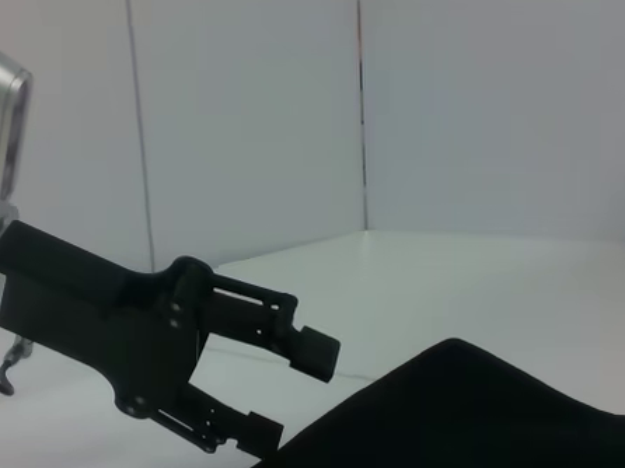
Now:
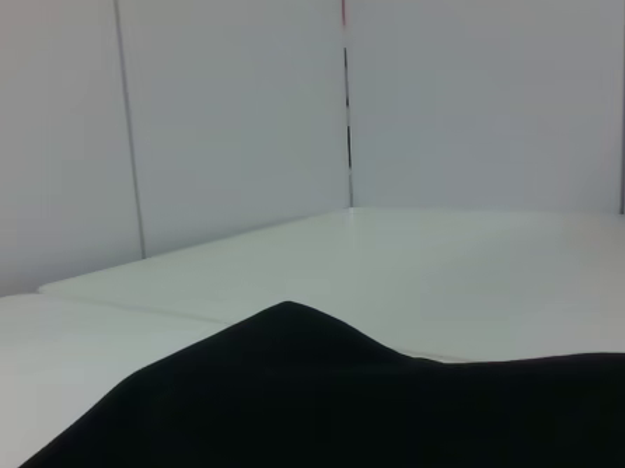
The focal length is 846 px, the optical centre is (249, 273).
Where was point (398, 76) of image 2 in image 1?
[415, 97]
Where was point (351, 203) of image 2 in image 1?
[365, 225]
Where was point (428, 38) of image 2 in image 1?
[445, 60]
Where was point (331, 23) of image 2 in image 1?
[348, 42]
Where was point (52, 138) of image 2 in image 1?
[64, 155]
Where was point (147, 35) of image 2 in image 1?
[162, 54]
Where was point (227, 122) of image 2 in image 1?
[241, 141]
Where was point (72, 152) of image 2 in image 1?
[83, 169]
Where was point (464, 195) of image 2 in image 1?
[480, 219]
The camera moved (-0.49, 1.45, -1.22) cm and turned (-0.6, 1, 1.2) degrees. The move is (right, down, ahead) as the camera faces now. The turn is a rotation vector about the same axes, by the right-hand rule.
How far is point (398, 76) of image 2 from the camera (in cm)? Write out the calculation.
Same point in image 1: (415, 97)
Lens distortion: small
Corrected for the turn = (415, 97) rotated by (0.6, -1, -1.2) degrees = (396, 85)
Parallax in y = 85 - 76 = 9 px, too small to triangulate
Depth by eye ~ 120.2 cm
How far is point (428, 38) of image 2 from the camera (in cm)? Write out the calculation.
Same point in image 1: (445, 60)
Lens distortion: small
Corrected for the turn = (445, 60) rotated by (0.6, -1, -1.2) degrees = (425, 47)
Parallax in y = 47 - 38 = 9 px, too small to triangulate
Depth by eye ~ 115.7 cm
